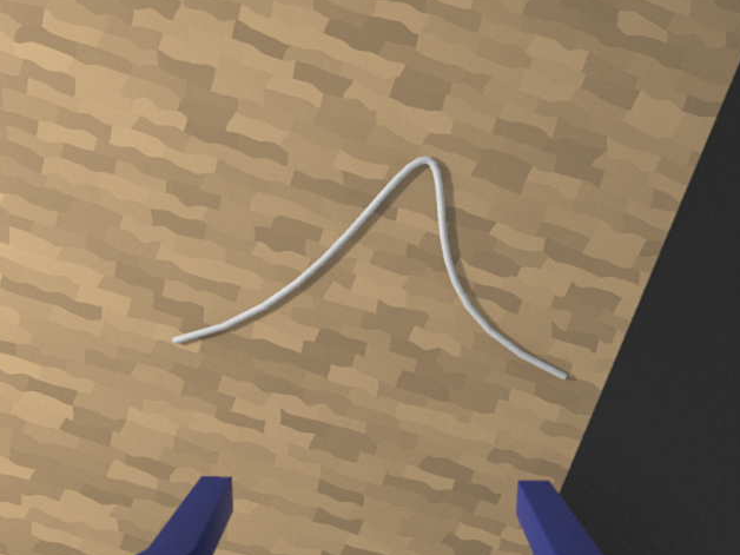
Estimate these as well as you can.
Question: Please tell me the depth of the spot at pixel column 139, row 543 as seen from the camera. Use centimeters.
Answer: 37.7 cm

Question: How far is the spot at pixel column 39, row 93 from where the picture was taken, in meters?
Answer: 0.328 m

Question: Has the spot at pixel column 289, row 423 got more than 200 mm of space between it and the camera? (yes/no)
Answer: Yes

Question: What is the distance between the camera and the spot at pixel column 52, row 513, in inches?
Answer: 14.6 in

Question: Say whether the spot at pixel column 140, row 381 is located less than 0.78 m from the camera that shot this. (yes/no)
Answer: Yes

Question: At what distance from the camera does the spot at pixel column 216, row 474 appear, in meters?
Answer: 0.370 m

